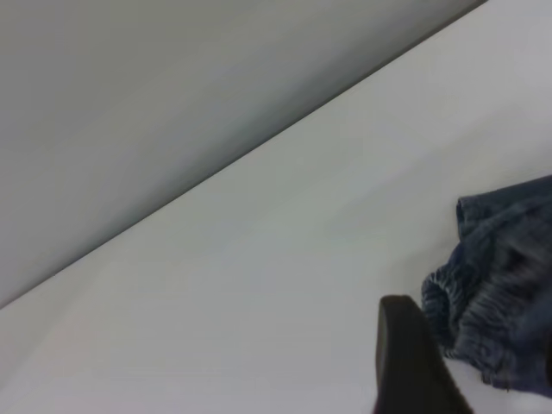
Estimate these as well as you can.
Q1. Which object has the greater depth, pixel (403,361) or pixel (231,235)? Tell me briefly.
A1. Looks like pixel (231,235).

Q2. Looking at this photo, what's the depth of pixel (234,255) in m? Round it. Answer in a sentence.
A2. Pixel (234,255) sits about 0.56 metres away.

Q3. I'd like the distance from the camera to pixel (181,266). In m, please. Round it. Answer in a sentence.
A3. Pixel (181,266) sits about 0.58 metres away.

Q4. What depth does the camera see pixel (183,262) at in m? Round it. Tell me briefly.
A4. Looks like 0.58 metres.

